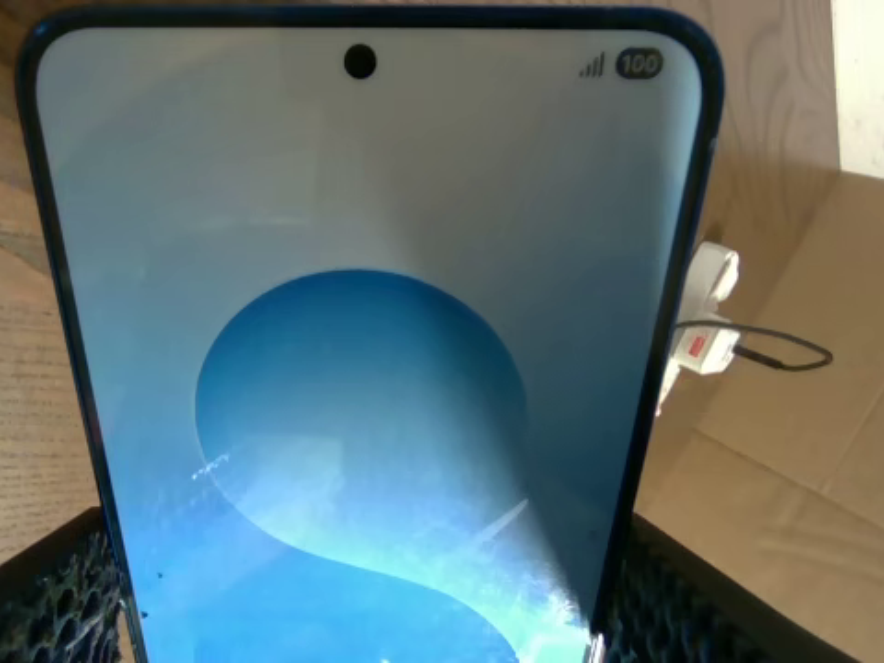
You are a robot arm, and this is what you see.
- To aim at the phone at pixel column 371, row 194, where should the TCP go, across and up or down (cm)?
- right: 0.1 cm and up: 5.7 cm
- Please tell me the depth of the phone at pixel column 371, row 194 as seen from the camera. In cm, please.
- 6.6 cm
